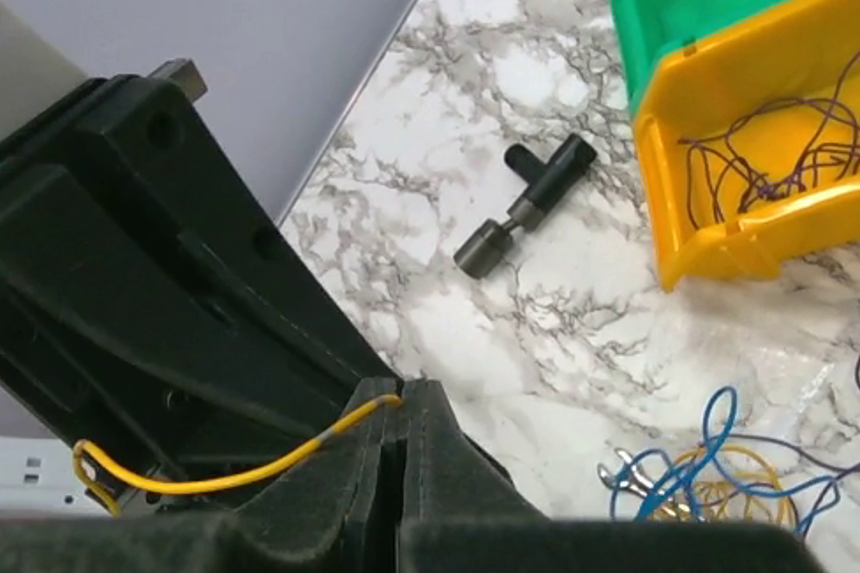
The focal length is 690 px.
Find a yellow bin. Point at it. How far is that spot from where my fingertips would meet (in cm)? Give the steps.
Where the fingertips would meet: at (404, 393), depth ≈ 14.9 cm
Yellow bin: at (793, 50), depth ≈ 38.0 cm
Ahead = object depth - fingertip depth = 38.0 - 14.9 = 23.1 cm
Right of the fingertips ≈ 20.6 cm
Down from the fingertips ≈ -15.9 cm
Distance = sqrt(ahead^2 + right^2 + down^2) = sqrt(23.1^2 + 20.6^2 + (-15.9)^2) = 34.8 cm
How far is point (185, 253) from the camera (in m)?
0.147
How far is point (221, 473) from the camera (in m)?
0.170
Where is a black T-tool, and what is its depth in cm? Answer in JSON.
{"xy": [552, 178], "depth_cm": 49.8}
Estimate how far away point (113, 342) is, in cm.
13.4
